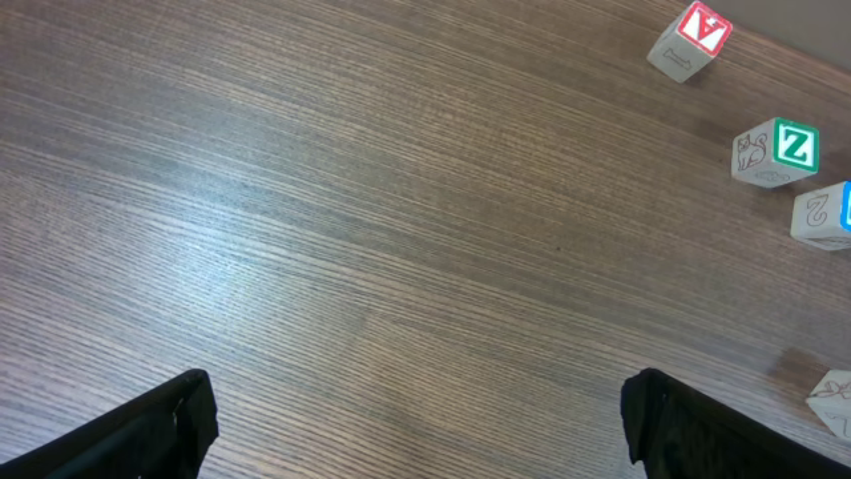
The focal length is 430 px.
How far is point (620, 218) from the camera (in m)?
0.268
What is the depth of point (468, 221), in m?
0.256
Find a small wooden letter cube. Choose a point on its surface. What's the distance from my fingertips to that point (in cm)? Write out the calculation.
Where the fingertips would meet: pixel (422, 393), depth ≈ 9.5 cm
Small wooden letter cube: pixel (822, 213), depth ≈ 26.2 cm
Ahead = object depth − fingertip depth = 26.2 − 9.5 = 16.7 cm
Right of the fingertips ≈ 24.3 cm
Down from the fingertips ≈ -5.0 cm
Distance = √(ahead² + right² + down²) = √(16.7² + 24.3² + (-5.0)²) = 29.9 cm
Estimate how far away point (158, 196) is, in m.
0.238
